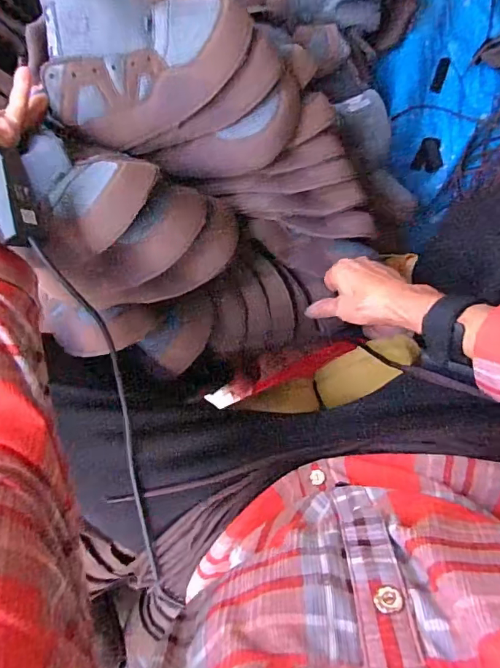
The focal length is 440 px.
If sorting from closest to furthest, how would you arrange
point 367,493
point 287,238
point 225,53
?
point 367,493, point 225,53, point 287,238

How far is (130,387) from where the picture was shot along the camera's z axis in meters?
0.421

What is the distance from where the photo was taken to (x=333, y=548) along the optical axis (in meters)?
0.231

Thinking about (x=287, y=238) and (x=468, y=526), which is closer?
(x=468, y=526)

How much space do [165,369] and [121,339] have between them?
0.053 m

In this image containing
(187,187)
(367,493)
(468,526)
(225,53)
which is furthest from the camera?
(187,187)

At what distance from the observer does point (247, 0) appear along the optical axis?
25.00 inches

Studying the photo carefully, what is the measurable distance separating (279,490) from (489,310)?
221 mm

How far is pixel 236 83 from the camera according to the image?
404 mm

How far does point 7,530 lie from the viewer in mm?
202

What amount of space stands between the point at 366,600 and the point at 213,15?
1.445ft

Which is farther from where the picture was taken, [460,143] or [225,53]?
[460,143]

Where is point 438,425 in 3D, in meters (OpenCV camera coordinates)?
(0.183, 0.089, 0.429)

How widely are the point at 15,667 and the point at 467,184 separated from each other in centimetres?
79.1

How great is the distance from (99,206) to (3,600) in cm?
27.0

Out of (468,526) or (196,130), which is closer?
(468,526)

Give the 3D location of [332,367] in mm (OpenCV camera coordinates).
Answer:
(100, 41, 536)

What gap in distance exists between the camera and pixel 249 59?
39.6 cm

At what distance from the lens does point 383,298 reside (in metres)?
0.399

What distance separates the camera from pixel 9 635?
17.3cm

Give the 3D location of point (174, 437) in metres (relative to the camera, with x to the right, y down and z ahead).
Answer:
(-0.075, 0.102, 0.436)

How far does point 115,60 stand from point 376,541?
0.434 meters

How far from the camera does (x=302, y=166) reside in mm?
467
